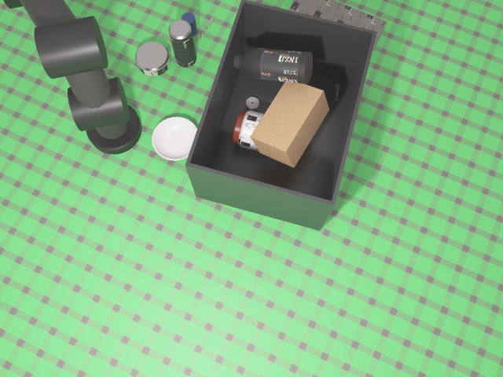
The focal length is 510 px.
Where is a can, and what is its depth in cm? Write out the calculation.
Pixel: (182, 43)
Edges: (172, 46), (193, 41)
Size in the image = sqrt((193 - 172)^2 + (46 - 41)^2) = 22 px
Real size: about 5.0 cm
Distance from the camera = focal length * real size / size in the image = 510 * 5.0 / 22 = 115.9 cm
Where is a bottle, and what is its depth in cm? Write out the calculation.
Pixel: (277, 65)
Edges: (233, 61), (312, 68)
Size in the image = sqrt((312 - 233)^2 + (68 - 61)^2) = 79 px
Real size: about 17.1 cm
Distance from the camera = focal length * real size / size in the image = 510 * 17.1 / 79 = 110.4 cm
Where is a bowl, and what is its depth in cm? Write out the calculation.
Pixel: (174, 138)
Edges: (165, 158), (179, 117)
Size in the image = sqrt((179 - 165)^2 + (158 - 117)^2) = 43 px
Real size: about 10.9 cm
Distance from the camera = focal length * real size / size in the image = 510 * 10.9 / 43 = 129.3 cm
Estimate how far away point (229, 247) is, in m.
1.176
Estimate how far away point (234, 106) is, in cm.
127.9
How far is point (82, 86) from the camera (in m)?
1.019
